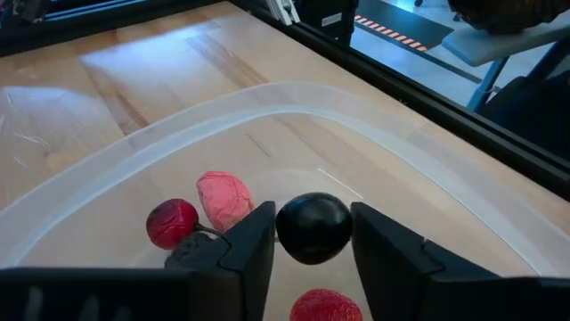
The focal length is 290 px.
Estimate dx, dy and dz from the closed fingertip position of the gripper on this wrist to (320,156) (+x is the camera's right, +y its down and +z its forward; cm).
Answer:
(1.1, -2.4, 8.1)

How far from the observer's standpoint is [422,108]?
0.746 feet

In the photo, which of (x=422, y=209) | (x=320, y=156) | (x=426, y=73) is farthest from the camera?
(x=426, y=73)

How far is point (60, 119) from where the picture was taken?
0.211 meters

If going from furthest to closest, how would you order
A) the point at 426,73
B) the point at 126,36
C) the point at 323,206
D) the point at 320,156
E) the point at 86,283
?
1. the point at 426,73
2. the point at 126,36
3. the point at 320,156
4. the point at 323,206
5. the point at 86,283

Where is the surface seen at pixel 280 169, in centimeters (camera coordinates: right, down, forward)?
(-0.5, 0.4, 18.2)

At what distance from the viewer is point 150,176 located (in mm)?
176

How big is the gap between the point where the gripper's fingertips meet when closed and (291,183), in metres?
0.066

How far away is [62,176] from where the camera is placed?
6.88 inches

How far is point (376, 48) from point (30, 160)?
6.689 feet

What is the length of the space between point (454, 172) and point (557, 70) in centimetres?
77.1

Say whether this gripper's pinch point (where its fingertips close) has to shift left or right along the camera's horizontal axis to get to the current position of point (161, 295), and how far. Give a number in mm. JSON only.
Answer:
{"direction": "left", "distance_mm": 26}

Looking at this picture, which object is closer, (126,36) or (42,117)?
(42,117)

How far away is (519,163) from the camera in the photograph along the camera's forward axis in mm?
190

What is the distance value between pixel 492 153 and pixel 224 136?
0.612 ft

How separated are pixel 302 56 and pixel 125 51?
17.4 cm

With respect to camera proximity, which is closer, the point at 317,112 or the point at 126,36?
the point at 317,112

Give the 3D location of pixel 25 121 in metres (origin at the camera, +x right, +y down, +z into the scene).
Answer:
(-0.192, -0.030, 0.209)

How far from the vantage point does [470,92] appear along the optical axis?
158.7 cm

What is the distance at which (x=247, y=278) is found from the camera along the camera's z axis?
63mm

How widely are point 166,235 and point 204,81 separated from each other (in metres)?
0.160

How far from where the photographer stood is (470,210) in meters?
0.165

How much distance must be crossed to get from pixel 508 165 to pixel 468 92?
5.536ft

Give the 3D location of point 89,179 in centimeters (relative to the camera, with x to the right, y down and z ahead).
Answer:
(-12.1, 1.0, 17.4)

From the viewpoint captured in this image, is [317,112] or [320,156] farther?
[317,112]

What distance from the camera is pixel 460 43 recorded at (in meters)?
0.564

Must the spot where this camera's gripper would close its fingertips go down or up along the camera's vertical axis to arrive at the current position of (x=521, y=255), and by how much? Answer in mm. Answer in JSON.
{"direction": "down", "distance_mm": 28}
